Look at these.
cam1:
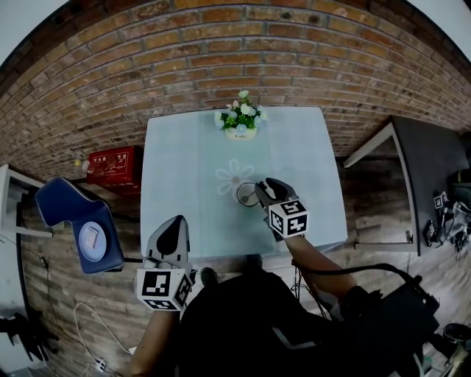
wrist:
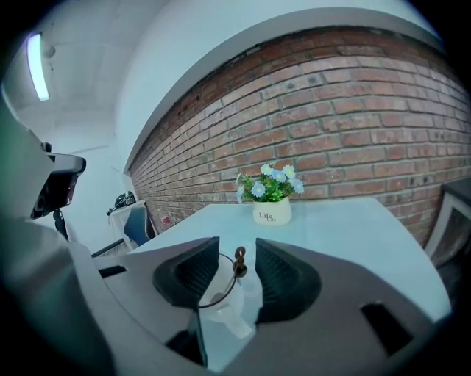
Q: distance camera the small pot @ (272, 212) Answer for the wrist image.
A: 29.8cm
